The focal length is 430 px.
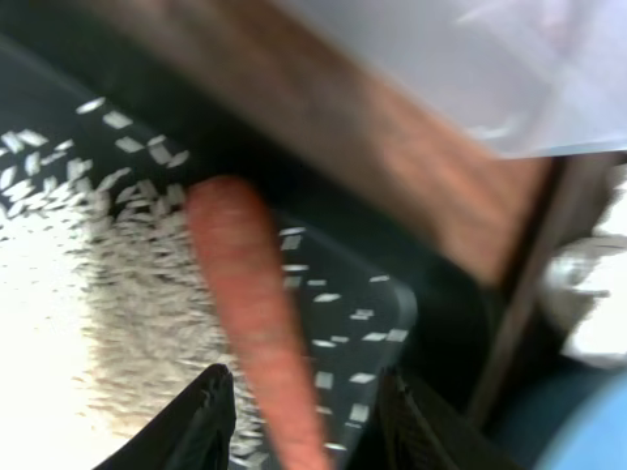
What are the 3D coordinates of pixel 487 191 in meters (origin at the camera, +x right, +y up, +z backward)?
(0.084, 0.021, -0.207)

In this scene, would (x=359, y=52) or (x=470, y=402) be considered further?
(x=470, y=402)

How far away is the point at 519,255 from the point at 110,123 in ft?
0.639

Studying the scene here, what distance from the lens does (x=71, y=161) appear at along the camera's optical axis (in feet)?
0.432

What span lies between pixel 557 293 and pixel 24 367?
9.07 inches

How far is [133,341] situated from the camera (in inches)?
5.55

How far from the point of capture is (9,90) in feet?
0.408

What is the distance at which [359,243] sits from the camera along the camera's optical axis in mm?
178

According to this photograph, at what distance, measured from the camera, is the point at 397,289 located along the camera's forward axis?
0.186m

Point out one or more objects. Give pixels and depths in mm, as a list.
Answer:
- small orange carrot (255, 312): 133 mm
- shallow black tray (385, 298): 184 mm

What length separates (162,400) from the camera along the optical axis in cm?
14.5

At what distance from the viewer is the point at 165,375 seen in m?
0.146

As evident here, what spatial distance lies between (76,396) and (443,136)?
0.178 m

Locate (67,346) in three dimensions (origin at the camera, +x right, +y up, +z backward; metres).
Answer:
(-0.079, -0.036, -0.133)

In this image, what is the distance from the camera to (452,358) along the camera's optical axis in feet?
0.654

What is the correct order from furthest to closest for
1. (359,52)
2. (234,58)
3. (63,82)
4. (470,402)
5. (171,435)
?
(470,402), (359,52), (234,58), (63,82), (171,435)

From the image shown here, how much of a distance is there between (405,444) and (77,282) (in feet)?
0.377

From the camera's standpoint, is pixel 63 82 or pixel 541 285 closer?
pixel 63 82
